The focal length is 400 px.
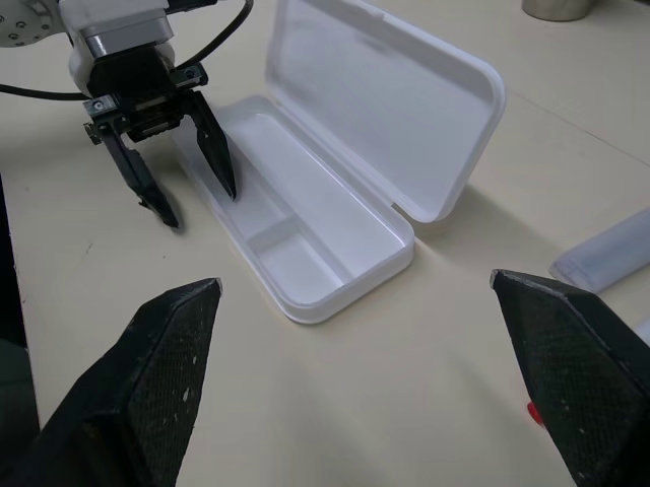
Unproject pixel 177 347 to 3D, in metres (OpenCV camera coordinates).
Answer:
(-0.026, 0.019, 0.074)

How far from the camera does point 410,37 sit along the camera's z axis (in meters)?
0.21

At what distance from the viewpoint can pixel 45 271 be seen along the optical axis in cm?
25.5

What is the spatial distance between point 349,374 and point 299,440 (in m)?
0.04

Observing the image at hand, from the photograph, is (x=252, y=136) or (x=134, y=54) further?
(x=252, y=136)

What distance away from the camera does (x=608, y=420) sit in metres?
0.06

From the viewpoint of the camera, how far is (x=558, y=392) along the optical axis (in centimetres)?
7.5

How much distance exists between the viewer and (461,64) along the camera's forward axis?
0.616ft

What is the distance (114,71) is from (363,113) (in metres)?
0.15

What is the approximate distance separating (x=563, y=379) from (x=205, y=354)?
74mm

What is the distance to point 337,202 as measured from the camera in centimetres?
26.7

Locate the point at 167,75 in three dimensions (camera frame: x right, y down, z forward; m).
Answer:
(-0.095, -0.105, 0.248)

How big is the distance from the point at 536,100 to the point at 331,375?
0.29m

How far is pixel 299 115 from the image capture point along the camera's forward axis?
30.6cm

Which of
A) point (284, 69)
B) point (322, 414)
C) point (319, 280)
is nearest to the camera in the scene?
point (322, 414)

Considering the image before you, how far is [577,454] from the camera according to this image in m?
0.07

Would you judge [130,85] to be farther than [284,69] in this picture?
No

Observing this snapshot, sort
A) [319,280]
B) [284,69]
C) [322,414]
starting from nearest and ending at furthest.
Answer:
1. [322,414]
2. [319,280]
3. [284,69]

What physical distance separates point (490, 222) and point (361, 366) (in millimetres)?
124

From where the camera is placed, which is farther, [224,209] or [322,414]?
[224,209]

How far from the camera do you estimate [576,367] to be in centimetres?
7.0

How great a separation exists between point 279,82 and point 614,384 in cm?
30.9

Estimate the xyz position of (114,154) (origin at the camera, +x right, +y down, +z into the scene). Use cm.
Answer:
(-12.8, -5.6, 24.8)
